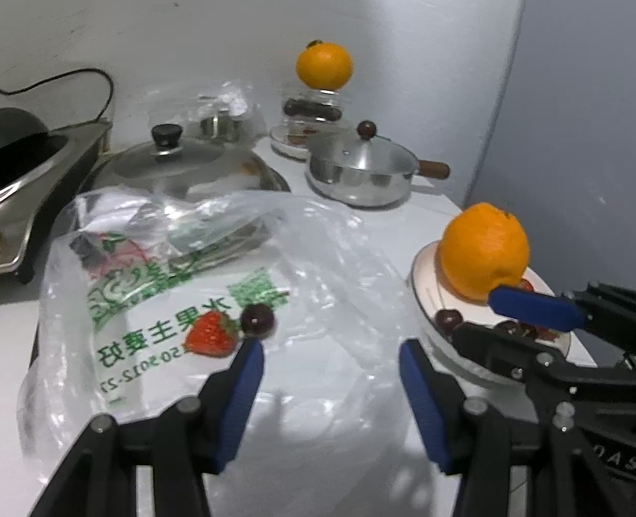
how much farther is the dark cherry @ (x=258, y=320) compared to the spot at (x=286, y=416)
3.9 cm.
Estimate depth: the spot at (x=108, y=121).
44.8 cm.
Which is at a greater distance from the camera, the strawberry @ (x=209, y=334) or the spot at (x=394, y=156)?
The spot at (x=394, y=156).
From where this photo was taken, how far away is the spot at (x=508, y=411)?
20.1 cm.
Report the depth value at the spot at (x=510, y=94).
46.4 cm.
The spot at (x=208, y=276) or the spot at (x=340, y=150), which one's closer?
The spot at (x=208, y=276).
